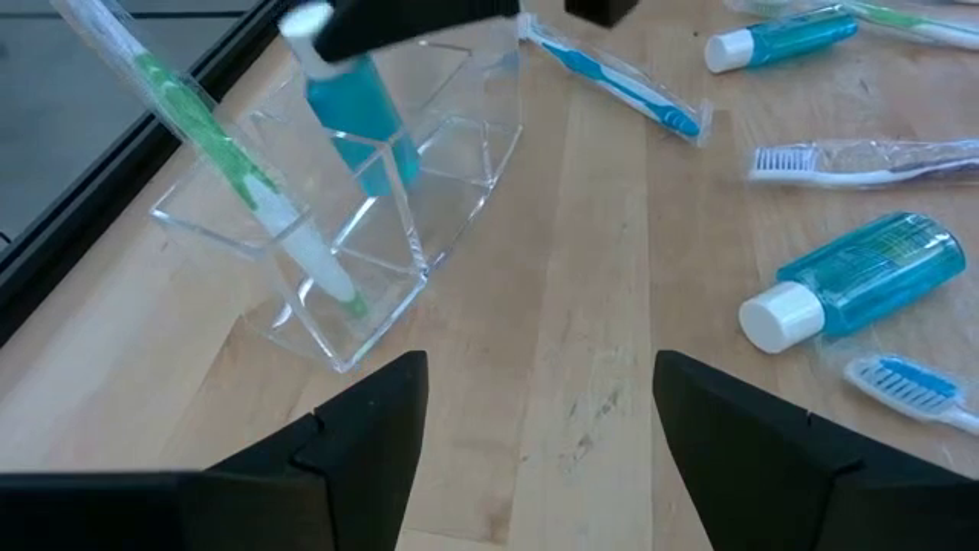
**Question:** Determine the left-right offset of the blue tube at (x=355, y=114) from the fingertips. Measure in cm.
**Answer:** About 6.9 cm to the left.

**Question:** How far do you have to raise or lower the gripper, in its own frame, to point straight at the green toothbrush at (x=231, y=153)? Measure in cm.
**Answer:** The gripper should go 3.7 cm up.

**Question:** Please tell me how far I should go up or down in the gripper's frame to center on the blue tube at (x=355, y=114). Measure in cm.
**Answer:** You'd move 5.0 cm up.

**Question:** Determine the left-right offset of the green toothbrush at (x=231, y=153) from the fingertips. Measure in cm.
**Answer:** About 10.6 cm to the left.

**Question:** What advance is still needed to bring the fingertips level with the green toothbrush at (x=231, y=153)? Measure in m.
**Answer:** About 0.088 m.

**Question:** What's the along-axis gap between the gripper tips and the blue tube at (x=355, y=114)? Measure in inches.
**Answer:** Still 4.8 in.

